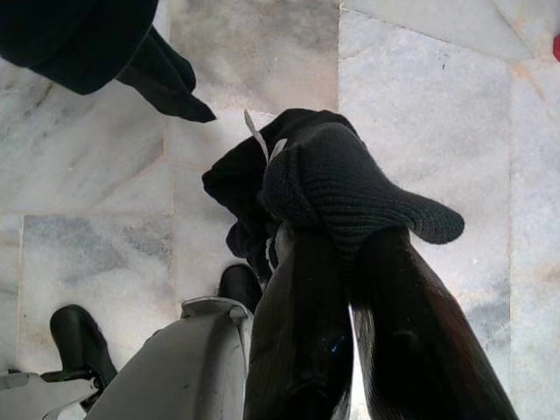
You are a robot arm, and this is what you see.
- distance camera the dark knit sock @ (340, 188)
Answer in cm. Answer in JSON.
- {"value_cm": 7.6}
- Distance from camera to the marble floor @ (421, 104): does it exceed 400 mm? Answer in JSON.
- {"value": true}
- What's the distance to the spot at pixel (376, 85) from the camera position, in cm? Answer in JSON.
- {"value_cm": 67.0}
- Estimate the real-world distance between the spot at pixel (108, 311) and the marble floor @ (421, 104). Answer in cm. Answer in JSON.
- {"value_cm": 68.8}
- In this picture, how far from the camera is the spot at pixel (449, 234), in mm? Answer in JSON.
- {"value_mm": 85}
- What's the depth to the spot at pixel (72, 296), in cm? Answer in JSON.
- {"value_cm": 62.3}
